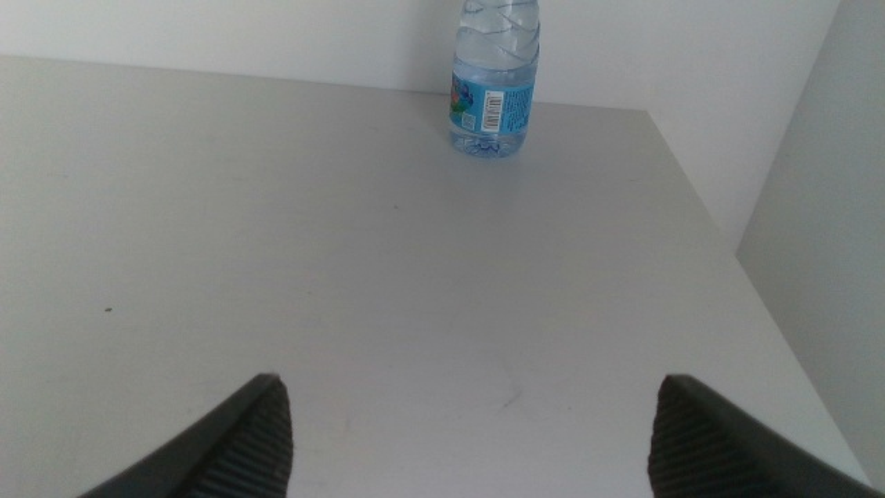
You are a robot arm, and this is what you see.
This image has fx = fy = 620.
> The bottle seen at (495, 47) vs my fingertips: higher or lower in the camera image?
higher
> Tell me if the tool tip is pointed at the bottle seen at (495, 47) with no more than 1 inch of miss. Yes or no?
no
